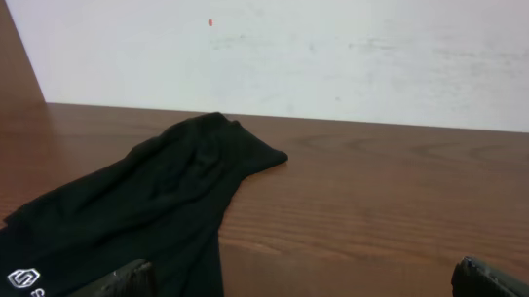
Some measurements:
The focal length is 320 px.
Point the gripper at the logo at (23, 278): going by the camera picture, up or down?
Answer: The answer is down.
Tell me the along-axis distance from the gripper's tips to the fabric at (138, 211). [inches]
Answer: Still 7.9in.
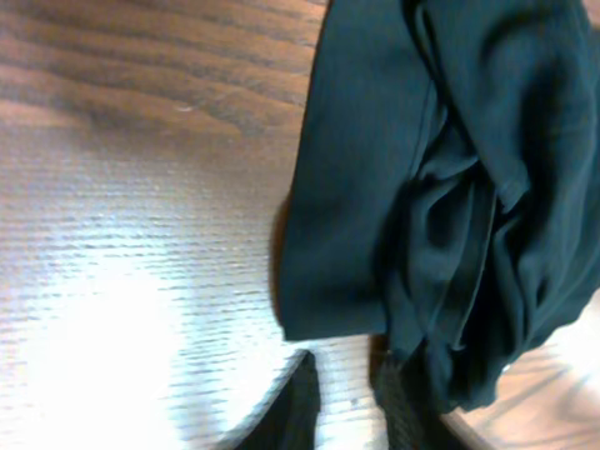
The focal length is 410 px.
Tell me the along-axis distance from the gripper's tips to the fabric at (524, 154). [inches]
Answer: Still 6.4in.
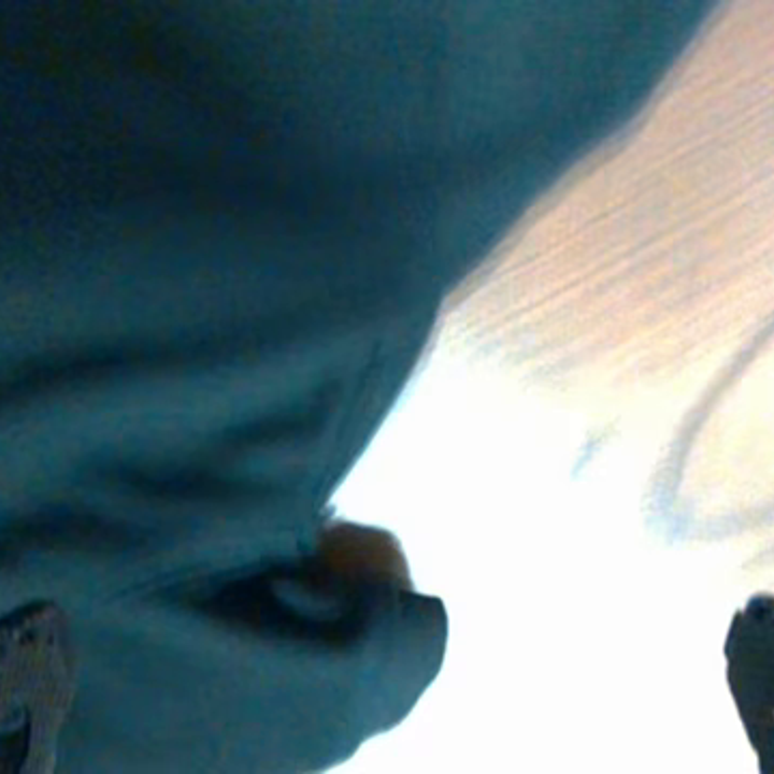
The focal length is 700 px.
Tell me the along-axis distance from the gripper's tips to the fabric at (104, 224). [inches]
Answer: Still 4.3in.
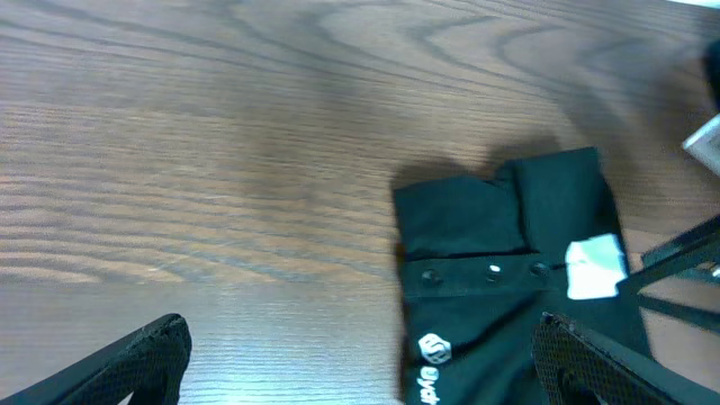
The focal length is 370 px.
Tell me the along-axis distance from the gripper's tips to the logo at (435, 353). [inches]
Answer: Still 4.9in.
